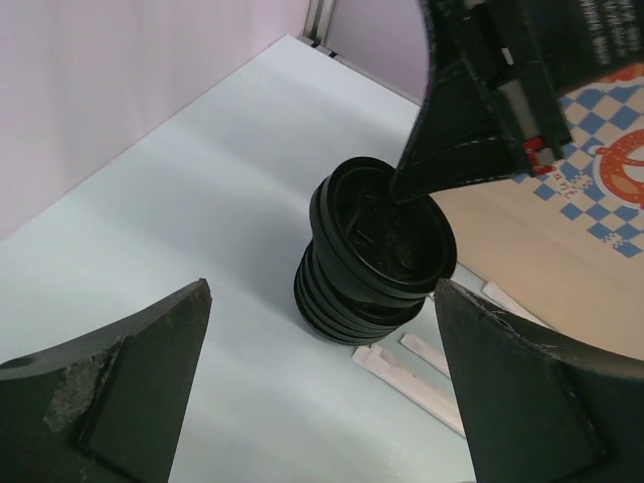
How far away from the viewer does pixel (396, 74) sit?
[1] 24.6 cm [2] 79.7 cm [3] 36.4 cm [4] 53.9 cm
[4] 53.9 cm

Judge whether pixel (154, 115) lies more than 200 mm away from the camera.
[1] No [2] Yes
[2] Yes

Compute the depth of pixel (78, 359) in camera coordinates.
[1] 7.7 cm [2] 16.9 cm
[1] 7.7 cm

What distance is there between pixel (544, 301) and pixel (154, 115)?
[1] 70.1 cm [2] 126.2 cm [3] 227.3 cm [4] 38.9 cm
[4] 38.9 cm

